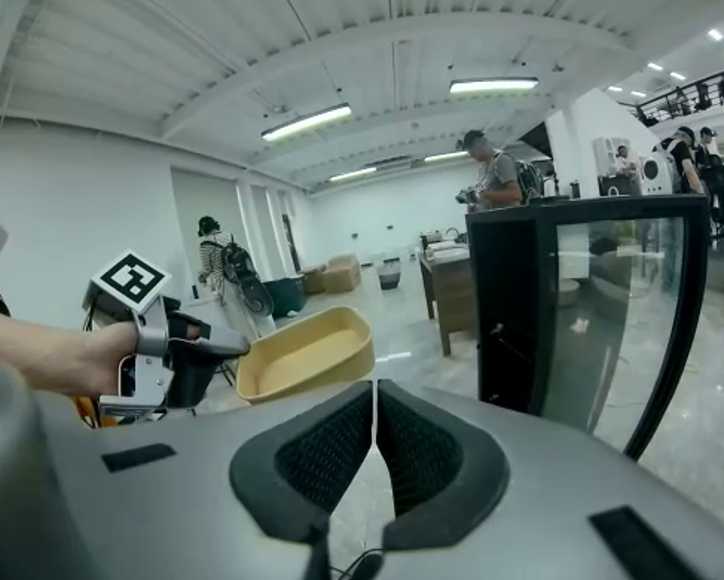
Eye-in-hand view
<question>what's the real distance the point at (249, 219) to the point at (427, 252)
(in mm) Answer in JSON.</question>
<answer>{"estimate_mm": 3440}</answer>
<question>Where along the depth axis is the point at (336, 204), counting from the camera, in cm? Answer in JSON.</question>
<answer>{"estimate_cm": 521.7}</answer>
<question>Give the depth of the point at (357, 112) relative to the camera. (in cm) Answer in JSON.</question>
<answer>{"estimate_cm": 287.2}</answer>
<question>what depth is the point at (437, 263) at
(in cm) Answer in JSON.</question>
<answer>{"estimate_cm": 148.8}</answer>
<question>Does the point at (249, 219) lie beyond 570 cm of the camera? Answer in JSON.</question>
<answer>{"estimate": false}</answer>
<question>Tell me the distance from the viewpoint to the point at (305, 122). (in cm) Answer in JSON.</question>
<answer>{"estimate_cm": 232.6}</answer>
